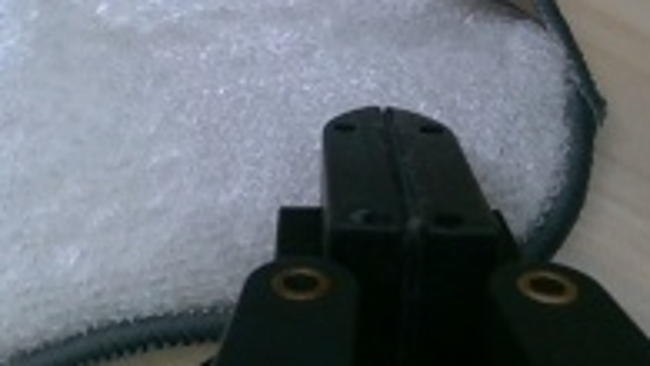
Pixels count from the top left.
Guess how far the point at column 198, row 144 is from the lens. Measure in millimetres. 131 mm
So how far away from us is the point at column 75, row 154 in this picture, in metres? 0.129 m
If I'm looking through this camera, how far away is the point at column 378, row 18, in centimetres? 13.9 cm
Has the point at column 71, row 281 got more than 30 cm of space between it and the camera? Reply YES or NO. NO
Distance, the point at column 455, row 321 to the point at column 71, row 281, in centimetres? 7.1 cm
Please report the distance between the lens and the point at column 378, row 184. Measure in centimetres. 8.5 cm
